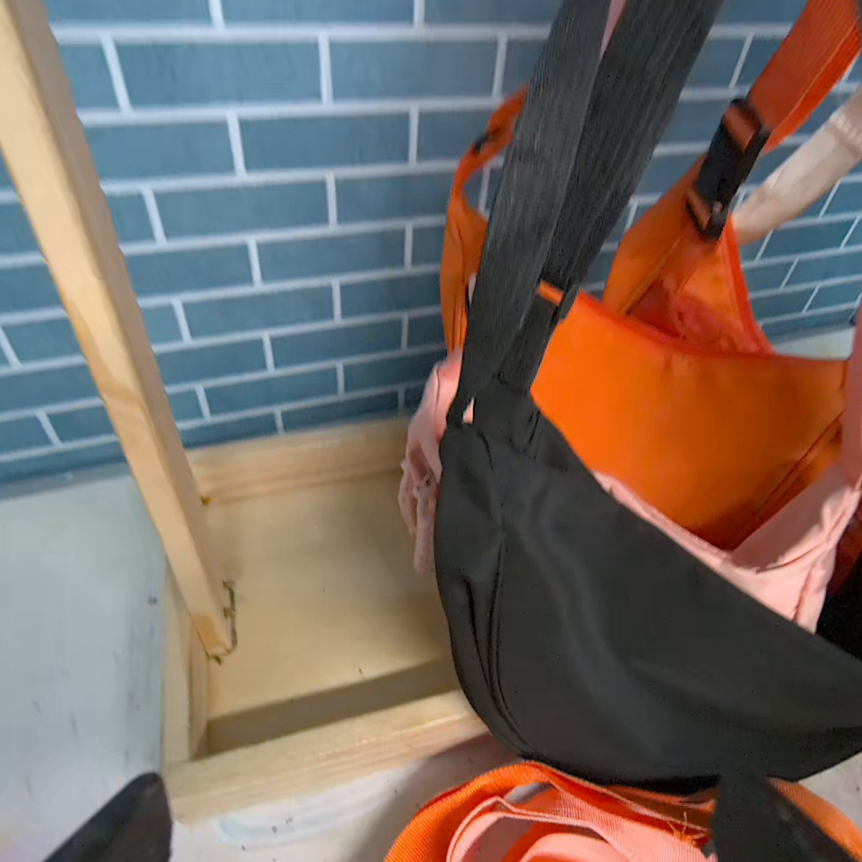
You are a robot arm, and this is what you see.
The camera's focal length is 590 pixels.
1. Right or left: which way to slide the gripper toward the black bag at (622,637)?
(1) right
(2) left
(1)
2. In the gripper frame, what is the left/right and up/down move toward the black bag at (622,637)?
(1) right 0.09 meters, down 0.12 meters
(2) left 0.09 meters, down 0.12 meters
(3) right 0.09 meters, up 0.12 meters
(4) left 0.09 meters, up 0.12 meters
(1)
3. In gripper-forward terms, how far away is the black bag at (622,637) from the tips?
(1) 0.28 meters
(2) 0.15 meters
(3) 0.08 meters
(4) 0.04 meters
(2)
